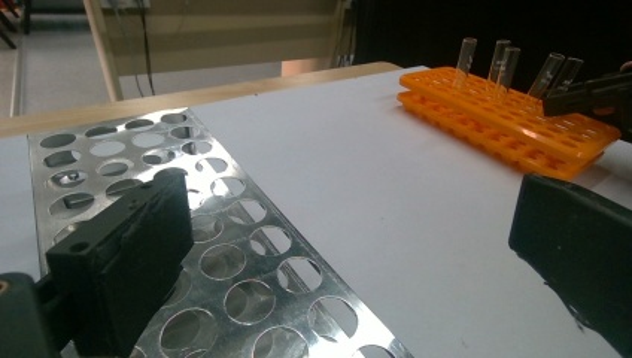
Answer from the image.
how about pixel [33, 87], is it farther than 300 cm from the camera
no

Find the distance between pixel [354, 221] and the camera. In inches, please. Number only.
10.8

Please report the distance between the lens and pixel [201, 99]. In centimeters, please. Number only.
48.9

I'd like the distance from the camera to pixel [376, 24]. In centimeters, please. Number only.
145.2

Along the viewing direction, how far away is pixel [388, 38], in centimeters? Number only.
148.1

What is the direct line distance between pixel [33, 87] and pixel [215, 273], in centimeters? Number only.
258.1

